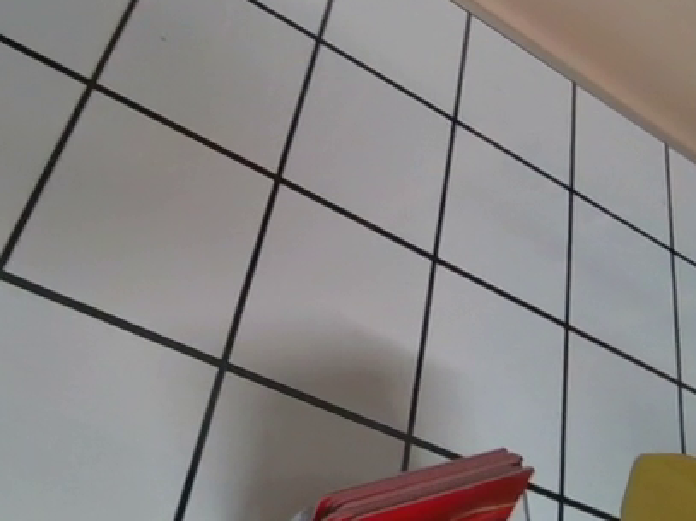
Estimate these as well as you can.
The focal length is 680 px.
### What is the distance between the camera and the red credit cards seen at [424, 516]?
1: 41 centimeters
2: 24 centimeters
3: 70 centimeters
2

### What is the distance between the camera and the surface at [214, 98]?
1: 123 centimeters
2: 64 centimeters
3: 33 centimeters
4: 237 centimeters
3

### What is the distance between the camera and the surface at [395, 504]?
1: 11 centimeters
2: 23 centimeters
2

### What is the distance between the camera and the surface at [583, 395]?
1: 19 centimeters
2: 40 centimeters
2

